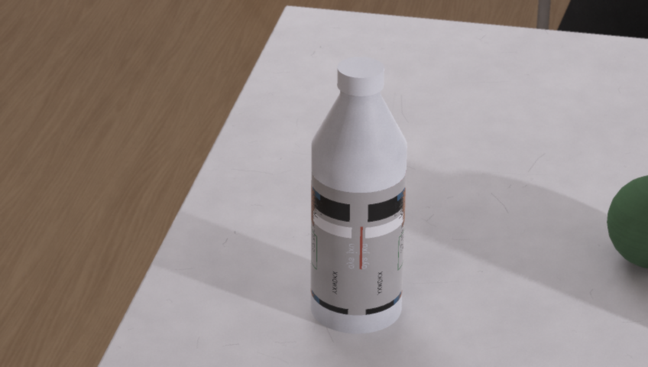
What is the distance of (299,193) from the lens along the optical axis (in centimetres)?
139.9

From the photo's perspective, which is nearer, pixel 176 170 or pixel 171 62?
pixel 176 170

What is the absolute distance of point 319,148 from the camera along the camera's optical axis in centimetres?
118.7

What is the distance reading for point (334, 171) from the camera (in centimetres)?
118.0

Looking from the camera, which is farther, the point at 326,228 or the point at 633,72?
the point at 633,72

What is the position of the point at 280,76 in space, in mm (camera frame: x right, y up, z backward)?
(-37, 92, -1568)

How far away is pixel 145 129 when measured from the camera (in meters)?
3.11

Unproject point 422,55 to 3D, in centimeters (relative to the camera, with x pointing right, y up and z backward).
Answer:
(8.6, 11.2, -160.4)

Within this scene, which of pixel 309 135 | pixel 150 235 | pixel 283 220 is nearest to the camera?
pixel 283 220

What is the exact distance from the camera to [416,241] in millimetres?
1340

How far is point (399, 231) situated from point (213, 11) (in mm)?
2348

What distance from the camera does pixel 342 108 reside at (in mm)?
1175

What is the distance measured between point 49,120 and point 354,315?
1977 mm

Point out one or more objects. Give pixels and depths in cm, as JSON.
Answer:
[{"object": "bottle", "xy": [358, 206], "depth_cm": 118.8}]

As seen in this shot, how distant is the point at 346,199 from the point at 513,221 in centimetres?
22.0

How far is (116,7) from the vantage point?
11.591ft

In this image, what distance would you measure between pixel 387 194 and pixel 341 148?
0.04 metres

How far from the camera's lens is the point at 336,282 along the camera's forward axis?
4.008 feet
